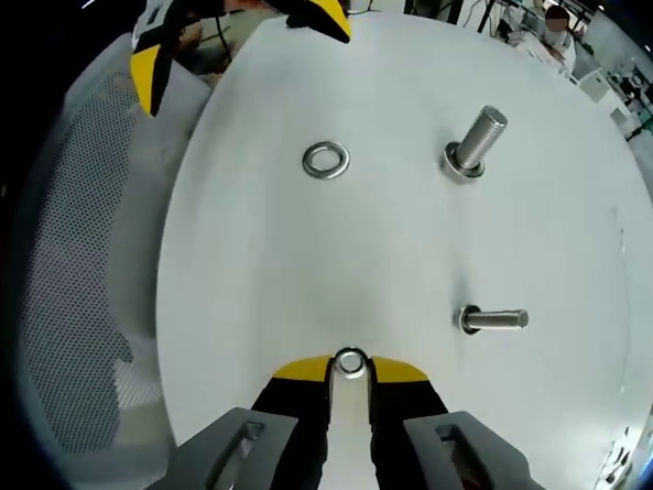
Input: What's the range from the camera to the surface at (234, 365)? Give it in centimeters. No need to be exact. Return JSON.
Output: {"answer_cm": 13}
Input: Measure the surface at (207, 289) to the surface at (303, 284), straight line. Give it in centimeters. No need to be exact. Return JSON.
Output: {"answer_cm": 7}
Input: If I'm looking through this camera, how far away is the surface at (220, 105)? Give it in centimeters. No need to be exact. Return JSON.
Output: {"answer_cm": 21}
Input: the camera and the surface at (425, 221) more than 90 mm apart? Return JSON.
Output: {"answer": true}
